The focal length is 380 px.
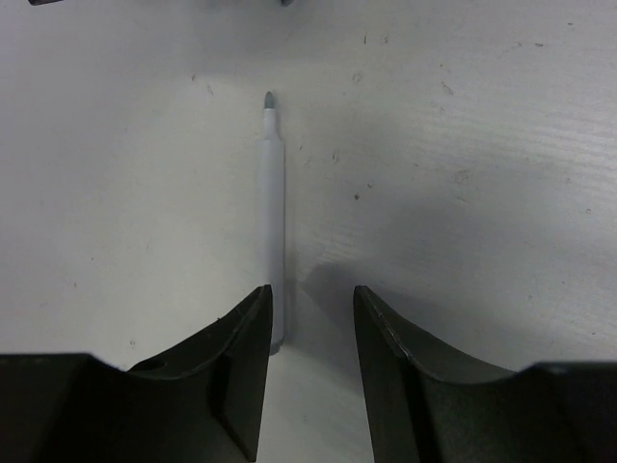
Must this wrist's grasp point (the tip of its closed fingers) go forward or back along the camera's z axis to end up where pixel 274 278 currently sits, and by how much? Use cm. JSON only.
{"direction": "forward", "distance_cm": 1.9}

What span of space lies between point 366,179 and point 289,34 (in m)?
0.068

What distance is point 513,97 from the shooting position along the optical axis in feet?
0.389

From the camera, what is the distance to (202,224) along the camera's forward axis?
7.25 inches

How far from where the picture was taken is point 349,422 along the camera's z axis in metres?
0.158

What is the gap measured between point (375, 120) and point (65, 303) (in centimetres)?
23.4

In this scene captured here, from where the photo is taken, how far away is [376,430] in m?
0.106

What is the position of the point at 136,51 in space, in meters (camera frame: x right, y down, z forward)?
(-0.093, -0.096, 0.193)

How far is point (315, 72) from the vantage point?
0.149 m

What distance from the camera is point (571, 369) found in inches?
1.36

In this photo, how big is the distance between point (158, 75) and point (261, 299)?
0.437 ft

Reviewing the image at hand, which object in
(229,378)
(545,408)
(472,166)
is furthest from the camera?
(472,166)

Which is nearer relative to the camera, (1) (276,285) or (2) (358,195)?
(2) (358,195)

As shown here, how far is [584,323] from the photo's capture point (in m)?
0.116

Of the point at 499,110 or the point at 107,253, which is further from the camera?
the point at 107,253

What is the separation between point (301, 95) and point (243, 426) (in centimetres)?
12.1

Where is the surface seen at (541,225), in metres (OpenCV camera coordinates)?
(0.071, -0.004, 0.119)

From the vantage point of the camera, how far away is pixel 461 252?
131 millimetres

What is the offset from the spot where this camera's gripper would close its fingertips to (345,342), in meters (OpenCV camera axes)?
(0.013, 0.025, 0.006)

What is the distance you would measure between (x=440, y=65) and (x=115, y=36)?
0.172 meters

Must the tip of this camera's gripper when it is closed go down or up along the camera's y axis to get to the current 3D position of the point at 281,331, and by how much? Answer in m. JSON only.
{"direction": "down", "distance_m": 0.023}

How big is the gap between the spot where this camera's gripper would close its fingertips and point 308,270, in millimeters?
11

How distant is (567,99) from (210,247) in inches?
5.99

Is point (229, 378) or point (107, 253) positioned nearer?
point (229, 378)

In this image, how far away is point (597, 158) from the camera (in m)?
0.110

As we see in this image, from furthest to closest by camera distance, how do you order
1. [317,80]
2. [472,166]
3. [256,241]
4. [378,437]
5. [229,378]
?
1. [256,241]
2. [317,80]
3. [472,166]
4. [378,437]
5. [229,378]

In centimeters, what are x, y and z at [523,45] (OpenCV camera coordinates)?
(6.4, -5.9, 11.6)
